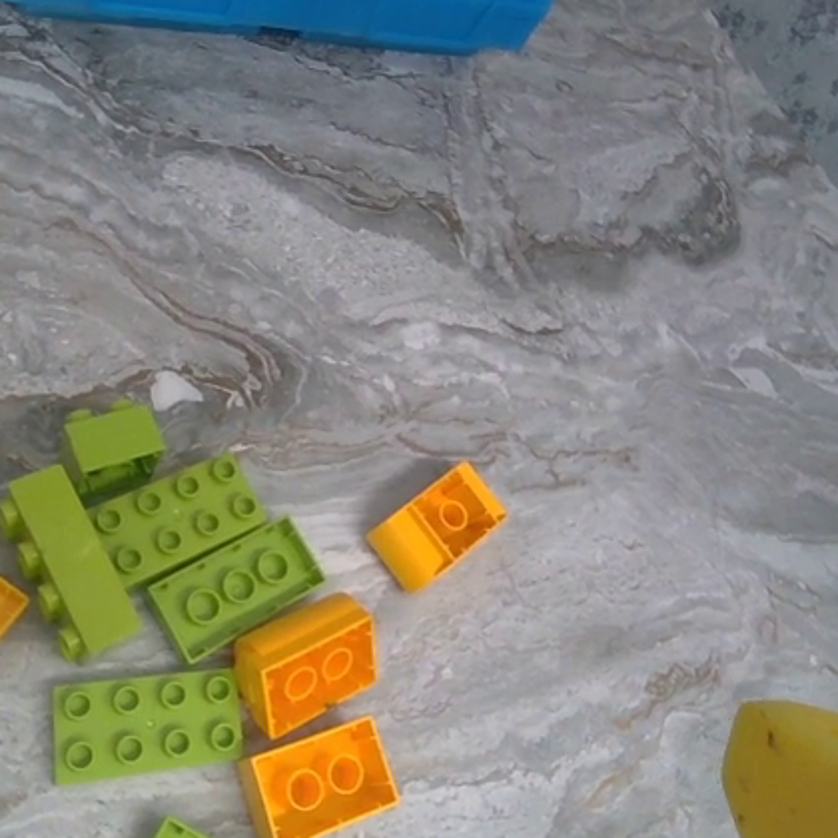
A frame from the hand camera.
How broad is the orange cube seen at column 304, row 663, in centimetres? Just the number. 3.7
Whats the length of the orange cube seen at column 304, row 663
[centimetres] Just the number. 5.2
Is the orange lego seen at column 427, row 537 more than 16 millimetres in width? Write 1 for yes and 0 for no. 1
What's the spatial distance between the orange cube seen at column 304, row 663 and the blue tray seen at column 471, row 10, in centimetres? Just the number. 37.8
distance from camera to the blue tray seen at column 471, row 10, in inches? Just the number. 17.5
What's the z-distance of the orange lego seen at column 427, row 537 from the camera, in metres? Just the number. 0.327
